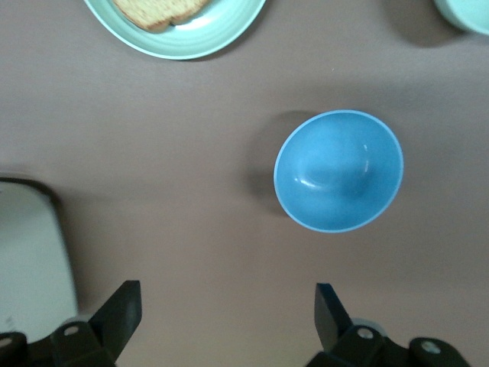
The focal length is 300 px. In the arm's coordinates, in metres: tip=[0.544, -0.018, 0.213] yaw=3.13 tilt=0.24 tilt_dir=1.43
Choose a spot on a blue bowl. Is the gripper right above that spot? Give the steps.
Blue bowl: pixel (340, 164)
Going straight down, the gripper lands at: (243, 179)
Gap right in the picture: about 0.119 m
Gap up in the picture: about 0.019 m
Picture right, in the arm's axes = (cos(yaw), sin(yaw)) = (cos(3.13), sin(3.13)) = (-1.000, 0.012)
Picture up, in the arm's axes = (-sin(yaw), cos(yaw)) = (-0.012, -1.000)
Move = gap right * picture right + gap up * picture up = 0.119 * (-1.000, 0.012) + 0.019 * (-0.012, -1.000) = (-0.119, -0.018) m
New position = tip + move = (0.544, -0.018) + (-0.119, -0.018) = (0.425, -0.036) m
Distance to move = sqrt((-0.119)^2 + (-0.018)^2) = 0.120 m
Lined up (within 0.02 m)? 0.120 >= 0.02, so no
